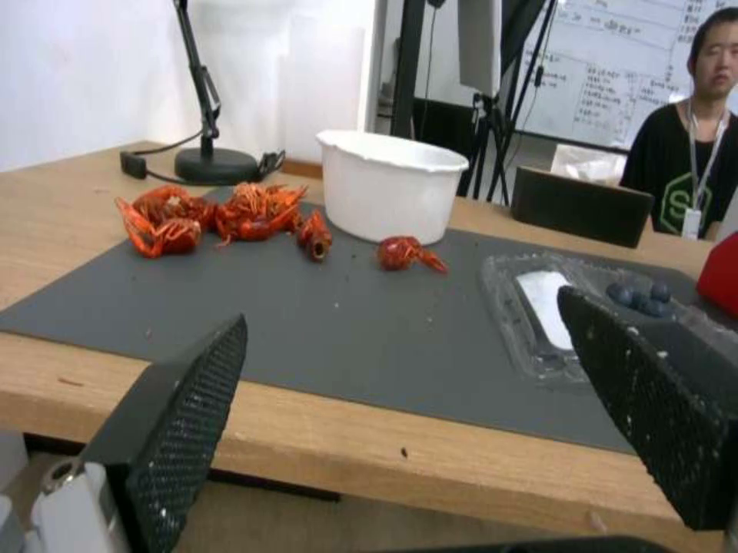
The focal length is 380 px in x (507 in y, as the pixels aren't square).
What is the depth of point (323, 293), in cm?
38.3
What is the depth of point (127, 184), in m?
0.58
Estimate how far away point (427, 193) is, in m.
0.49
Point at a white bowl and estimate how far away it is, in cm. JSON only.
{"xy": [390, 185], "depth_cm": 47.5}
